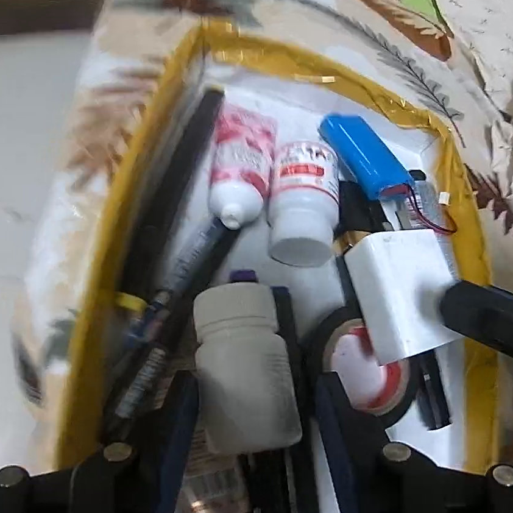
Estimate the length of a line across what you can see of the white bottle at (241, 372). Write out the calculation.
True size ≈ 5.6 cm
Endpoints: (227, 283), (255, 452)
Size in pixels = √((255 - 227)² + (452 - 283)²) = 171 px
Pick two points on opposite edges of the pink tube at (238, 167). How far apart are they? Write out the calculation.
True size ≈ 2.9 cm
Endpoints: (211, 163), (270, 172)
Size in pixels = √((270 - 211)² + (172 - 163)²) = 60 px
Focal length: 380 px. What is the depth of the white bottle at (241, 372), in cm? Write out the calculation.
Depth = focal length · true size / size in pixels = 380 · 5.6 / 171 = 12.4 cm
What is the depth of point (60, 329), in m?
0.162
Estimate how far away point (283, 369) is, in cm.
11.8
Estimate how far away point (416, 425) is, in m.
0.175
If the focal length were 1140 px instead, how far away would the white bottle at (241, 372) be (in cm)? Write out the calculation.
Depth = focal length · true size / size in pixels = 1140 · 5.6 / 171 = 37.3 cm
